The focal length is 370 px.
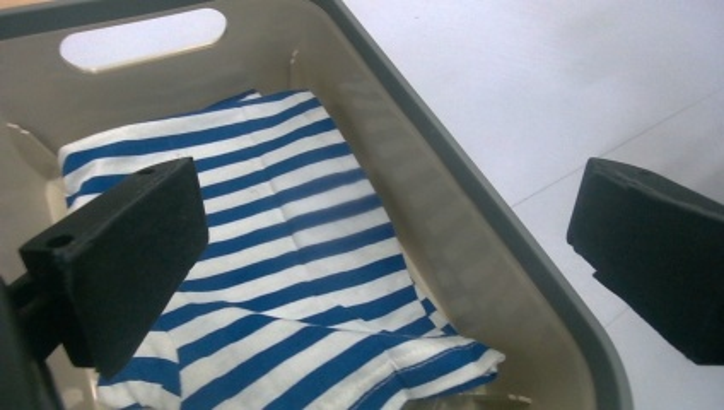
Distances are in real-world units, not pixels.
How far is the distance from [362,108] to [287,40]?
0.074 meters

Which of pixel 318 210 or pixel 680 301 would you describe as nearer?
pixel 680 301

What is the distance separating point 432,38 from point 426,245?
8.65 inches

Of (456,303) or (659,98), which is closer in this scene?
(456,303)

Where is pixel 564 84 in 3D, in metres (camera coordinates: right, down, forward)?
(0.182, -0.109, 0.332)

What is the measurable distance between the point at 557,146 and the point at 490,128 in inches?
2.19

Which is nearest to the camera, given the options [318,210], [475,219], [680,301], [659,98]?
[680,301]

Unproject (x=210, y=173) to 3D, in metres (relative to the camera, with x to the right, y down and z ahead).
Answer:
(-0.087, -0.018, 0.214)

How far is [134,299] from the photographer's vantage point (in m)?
0.066

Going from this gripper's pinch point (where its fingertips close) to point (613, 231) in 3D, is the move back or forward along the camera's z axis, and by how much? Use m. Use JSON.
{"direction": "back", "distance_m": 0.033}

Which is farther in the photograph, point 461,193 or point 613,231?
point 461,193

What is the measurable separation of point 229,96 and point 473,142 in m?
0.180

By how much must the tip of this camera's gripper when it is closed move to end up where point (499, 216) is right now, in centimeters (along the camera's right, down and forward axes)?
(5.1, 0.9, 4.3)

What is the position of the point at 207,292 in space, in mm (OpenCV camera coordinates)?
(-72, 41, 173)

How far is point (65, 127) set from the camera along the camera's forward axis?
0.210 m

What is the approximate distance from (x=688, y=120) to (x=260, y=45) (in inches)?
14.68

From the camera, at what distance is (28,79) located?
7.26 inches

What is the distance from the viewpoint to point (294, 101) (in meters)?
0.235

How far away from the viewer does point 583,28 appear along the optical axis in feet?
1.241

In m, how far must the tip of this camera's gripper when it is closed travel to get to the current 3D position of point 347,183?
0.106

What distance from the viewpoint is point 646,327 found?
0.231 metres

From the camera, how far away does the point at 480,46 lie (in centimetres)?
34.0

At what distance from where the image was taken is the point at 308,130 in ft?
0.735

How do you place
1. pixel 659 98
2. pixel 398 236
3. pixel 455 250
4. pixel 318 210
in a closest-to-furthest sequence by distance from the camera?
pixel 455 250 < pixel 318 210 < pixel 398 236 < pixel 659 98

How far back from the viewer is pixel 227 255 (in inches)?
7.45

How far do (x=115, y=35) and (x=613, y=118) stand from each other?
415mm

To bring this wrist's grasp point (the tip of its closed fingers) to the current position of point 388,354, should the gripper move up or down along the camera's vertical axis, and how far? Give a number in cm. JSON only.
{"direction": "down", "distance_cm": 6.7}
